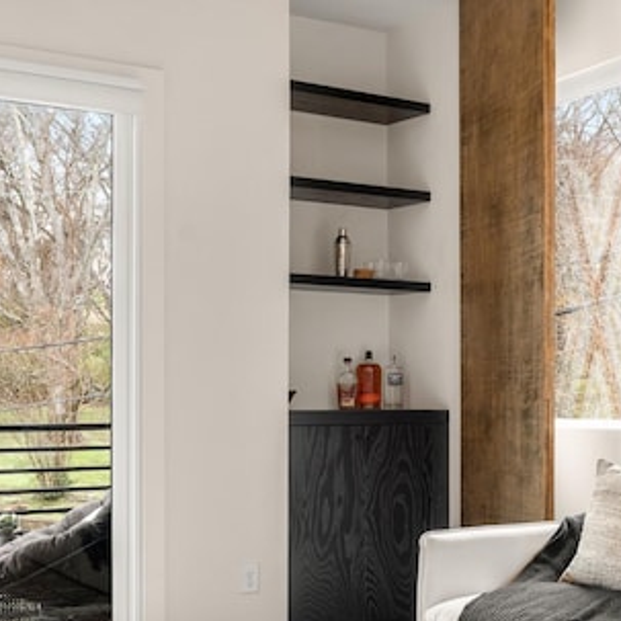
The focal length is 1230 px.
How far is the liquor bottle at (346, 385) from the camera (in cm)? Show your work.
Edges: (346, 356), (346, 409)
Actual size ≈ 23.1 cm
Size in the image = 409 − 356 = 53 px
Distance from the camera = focal length × actual size ÷ size in the image = 1230 × 23.1 ÷ 53 = 536.1 cm
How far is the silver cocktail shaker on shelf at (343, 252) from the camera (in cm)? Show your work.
Edges: (342, 227), (342, 278)
Actual size ≈ 22.1 cm
Size in the image = 278 − 227 = 51 px
Distance from the camera = focal length × actual size ÷ size in the image = 1230 × 22.1 ÷ 51 = 533.0 cm
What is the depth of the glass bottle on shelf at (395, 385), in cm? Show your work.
Edges: (394, 354), (394, 409)
Actual size ≈ 25.1 cm
Size in the image = 409 − 354 = 55 px
Distance from the camera = focal length × actual size ÷ size in the image = 1230 × 25.1 ÷ 55 = 561.3 cm
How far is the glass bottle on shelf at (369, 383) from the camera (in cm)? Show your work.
Edges: (368, 350), (369, 409)
Actual size ≈ 26.1 cm
Size in the image = √((369 − 368)² + (409 − 350)²) = 59 px
Distance from the camera = focal length × actual size ÷ size in the image = 1230 × 26.1 ÷ 59 = 544.1 cm
